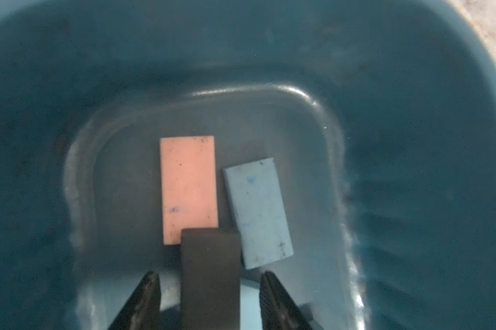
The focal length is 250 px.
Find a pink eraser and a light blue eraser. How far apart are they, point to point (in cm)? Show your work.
Pink eraser: at (188, 190), depth ≈ 11.0 cm
Light blue eraser: at (259, 212), depth ≈ 11.5 cm
Gap across the image ≈ 3.4 cm
Depth gap = 11.5 - 11.0 = 0.5 cm
Distance = √(gap across the image² + depth gap²) = √(3.4² + 0.5²) = 3.4 cm
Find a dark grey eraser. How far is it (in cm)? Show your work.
Location: (210, 314)
Opposite edges: (180, 292), (240, 293)
Apparent span = √((240 - 180)² + (293 - 292)²) = 60 px
Real span ≈ 2.4 cm
Depth = focal length · real span / apparent span = 250 · 2.4 / 60 = 10.0 cm
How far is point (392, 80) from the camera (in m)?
0.09
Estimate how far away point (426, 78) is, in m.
0.08
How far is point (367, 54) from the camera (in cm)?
9.2
